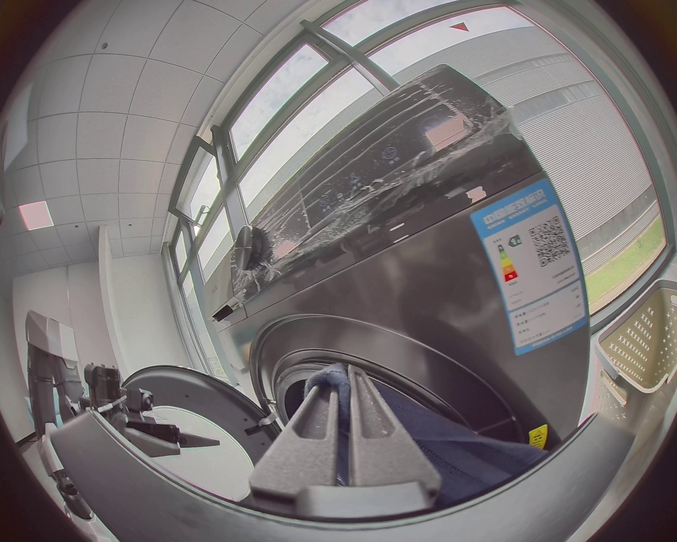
<question>Say the depth of the surface at 222,362. [millimetres] Leave out the unit.</question>
<answer>2010</answer>
<question>Which of these two is further from the camera: the surface at 338,158, the surface at 496,209?</question>
<answer>surface at 338,158</answer>
<question>Find the distance between the surface at 257,136 and the surface at 423,388. [millimetres] Leave out the unit.</question>
<answer>1874</answer>
<question>What is the depth value of the surface at 257,136? [millimetres] Leave out the unit.</question>
<answer>1284</answer>
<question>Compute the depth of the surface at 337,200 in camera coordinates. [millimetres] Leave out the unit.</question>
<answer>149</answer>
<question>How much distance separates the camera from the surface at 404,171? [millimetres] Leave out the unit.</question>
<answer>114</answer>
<question>Estimate depth: the surface at 423,388. [millimetres] Leave out the unit.</question>
<answer>145</answer>
